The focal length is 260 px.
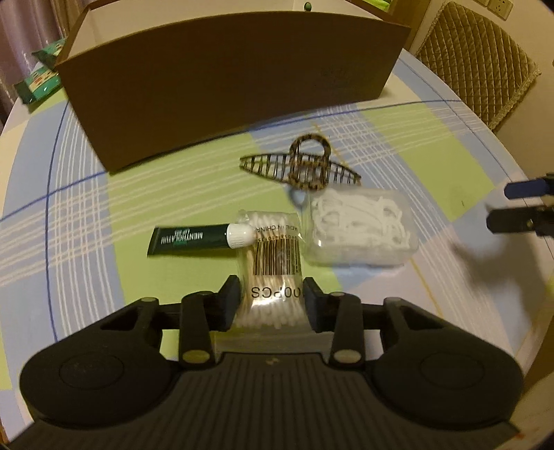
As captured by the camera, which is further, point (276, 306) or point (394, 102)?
point (394, 102)

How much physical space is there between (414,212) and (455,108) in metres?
0.306

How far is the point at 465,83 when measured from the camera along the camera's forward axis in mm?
613

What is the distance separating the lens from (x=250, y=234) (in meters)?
0.154

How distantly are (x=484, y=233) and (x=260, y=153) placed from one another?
0.267 metres

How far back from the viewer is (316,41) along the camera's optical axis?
18.3cm

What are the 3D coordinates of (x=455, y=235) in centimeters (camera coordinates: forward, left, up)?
(21.5, -18.6, -1.5)

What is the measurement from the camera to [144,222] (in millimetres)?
188

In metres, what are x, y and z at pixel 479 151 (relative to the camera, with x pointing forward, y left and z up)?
(0.299, -0.325, 0.109)

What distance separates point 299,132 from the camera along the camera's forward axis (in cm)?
25.5

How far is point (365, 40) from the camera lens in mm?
200

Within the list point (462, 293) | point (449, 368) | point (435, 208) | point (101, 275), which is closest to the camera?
point (449, 368)

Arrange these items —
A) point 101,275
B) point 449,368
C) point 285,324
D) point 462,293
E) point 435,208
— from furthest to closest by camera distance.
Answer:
point 435,208
point 462,293
point 101,275
point 285,324
point 449,368

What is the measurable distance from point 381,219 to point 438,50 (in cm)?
93.3

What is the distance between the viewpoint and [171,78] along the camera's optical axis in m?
0.157

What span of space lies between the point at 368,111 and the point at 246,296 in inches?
10.70

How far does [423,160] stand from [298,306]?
0.772ft

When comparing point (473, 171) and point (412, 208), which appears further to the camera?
point (473, 171)

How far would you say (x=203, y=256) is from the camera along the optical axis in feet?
0.591

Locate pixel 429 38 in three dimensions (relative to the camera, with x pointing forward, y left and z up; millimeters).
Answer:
(648, -584, 680)

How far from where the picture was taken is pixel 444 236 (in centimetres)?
21.2

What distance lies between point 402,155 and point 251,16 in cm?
21.3

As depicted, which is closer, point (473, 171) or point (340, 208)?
point (340, 208)
